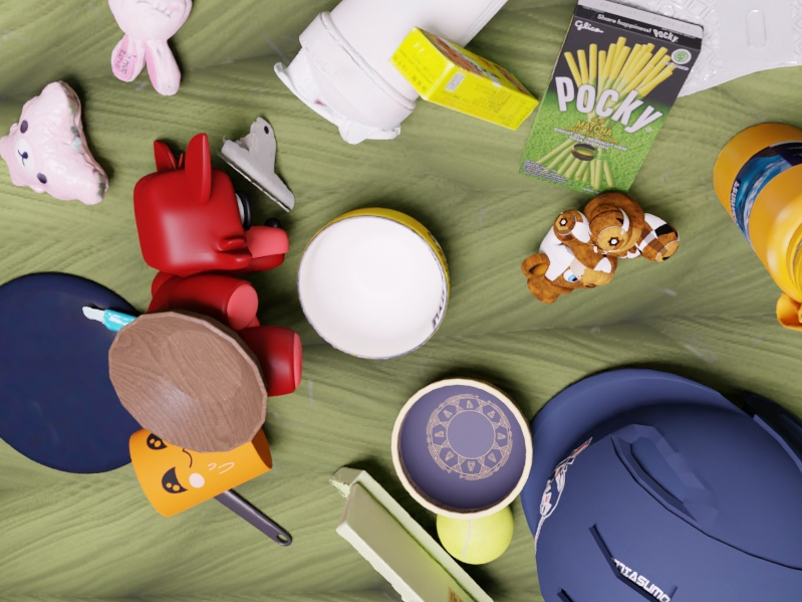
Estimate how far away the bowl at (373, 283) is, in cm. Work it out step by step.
Edge pixels: (297, 283), (449, 283)
Actual size ≈ 11.9 cm
Size in pixels = 449 - 297 = 152 px
Focal length ≈ 920 px
Depth = focal length · actual size / size in pixels = 920 · 11.9 / 152 = 72.0 cm
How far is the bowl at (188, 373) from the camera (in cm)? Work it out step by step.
Edge pixels: (110, 379), (263, 380)
Actual size ≈ 10.7 cm
Size in pixels = √((263 - 110)² + (380 - 379)²) = 153 px
Depth = focal length · actual size / size in pixels = 920 · 10.7 / 153 = 64.3 cm
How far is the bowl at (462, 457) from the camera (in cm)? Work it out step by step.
Edge pixels: (391, 448), (532, 448)
Actual size ≈ 11.6 cm
Size in pixels = 532 - 391 = 141 px
Depth = focal length · actual size / size in pixels = 920 · 11.6 / 141 = 75.7 cm
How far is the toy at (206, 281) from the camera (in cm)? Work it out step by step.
Edge pixels: (155, 141), (290, 393)
Actual size ≈ 21.8 cm
Size in pixels = √((290 - 155)² + (393 - 141)²) = 286 px
Depth = focal length · actual size / size in pixels = 920 · 21.8 / 286 = 70.1 cm
